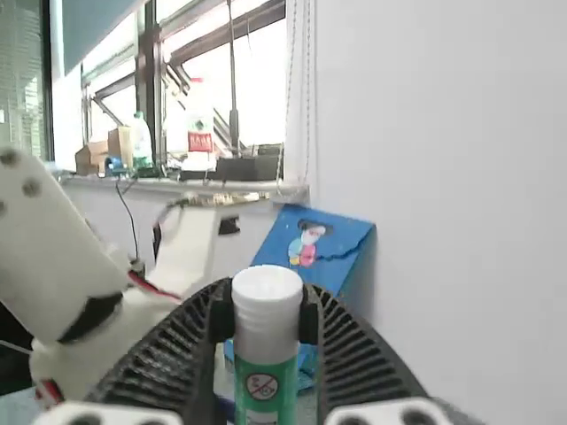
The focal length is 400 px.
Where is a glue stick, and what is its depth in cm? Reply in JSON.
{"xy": [267, 291], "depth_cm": 11.5}
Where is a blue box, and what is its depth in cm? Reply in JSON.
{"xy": [320, 243], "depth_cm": 58.5}
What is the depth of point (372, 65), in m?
0.554
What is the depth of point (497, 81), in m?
0.434
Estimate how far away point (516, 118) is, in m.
0.421
